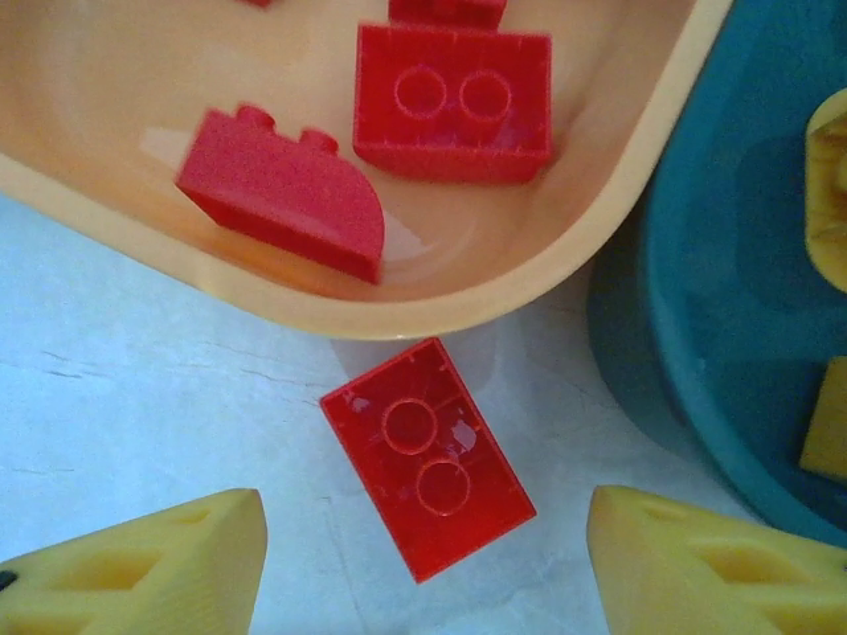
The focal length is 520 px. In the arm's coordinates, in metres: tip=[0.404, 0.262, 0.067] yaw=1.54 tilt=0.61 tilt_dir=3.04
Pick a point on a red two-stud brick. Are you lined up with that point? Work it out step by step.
Red two-stud brick: at (426, 457)
Spot straight below the gripper: (419, 489)
Error right in the picture ≈ 0.002 m
Error up in the picture ≈ 0.007 m
Picture right, in the arm's axes = (cos(yaw), sin(yaw)) = (cos(1.54), sin(1.54)) = (0.031, 1.000)
Picture up, in the arm's axes = (-sin(yaw), cos(yaw)) = (-1.000, 0.031)
Move = error right × picture right + error up × picture up = 0.002 × (0.031, 1.000) + 0.007 × (-1.000, 0.031) = (-0.007, 0.002) m
New position = tip + move = (0.404, 0.262) + (-0.007, 0.002) = (0.397, 0.264) m
Distance to move = √((-0.007)² + 0.002²) = 0.007 m
Lined up (within 0.02 m)? 0.007 < 0.02, so yes
